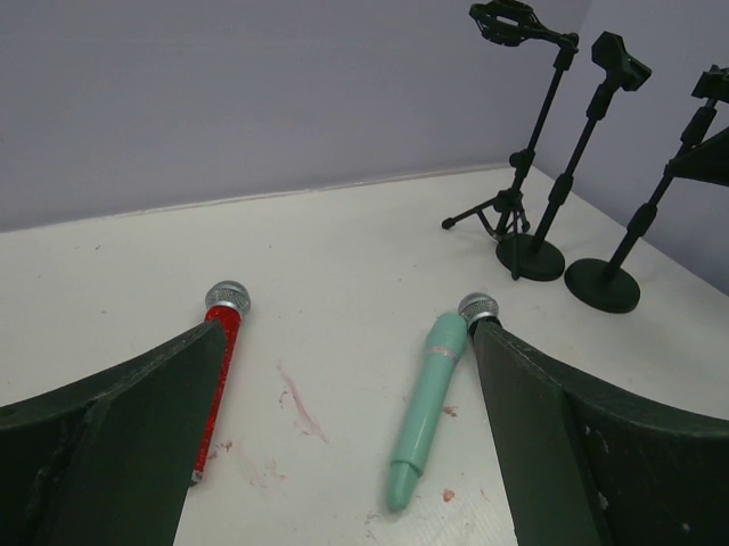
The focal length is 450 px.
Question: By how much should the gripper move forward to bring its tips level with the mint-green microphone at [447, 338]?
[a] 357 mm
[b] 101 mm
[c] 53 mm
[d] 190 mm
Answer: [d]

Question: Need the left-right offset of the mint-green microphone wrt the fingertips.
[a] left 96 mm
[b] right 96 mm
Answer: [b]

